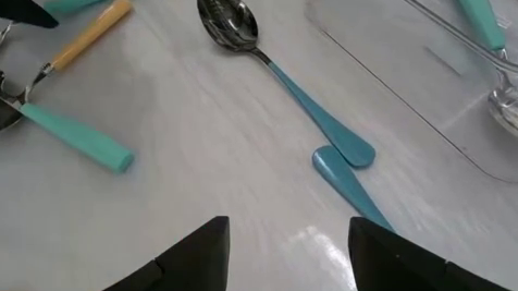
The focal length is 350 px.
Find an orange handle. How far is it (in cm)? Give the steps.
Location: (120, 7)
Opposite edges: (53, 67), (128, 0)
Size in the image = sqrt((128 - 53)**2 + (67 - 0)**2) = 101 px
True size ~ 9.5 cm
Distance = focal length * true size / size in the image = 350 * 9.5 / 101 = 32.9 cm
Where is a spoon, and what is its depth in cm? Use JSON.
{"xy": [226, 16], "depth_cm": 29.2}
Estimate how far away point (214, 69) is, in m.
0.297
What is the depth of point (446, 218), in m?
0.222
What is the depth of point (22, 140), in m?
0.290
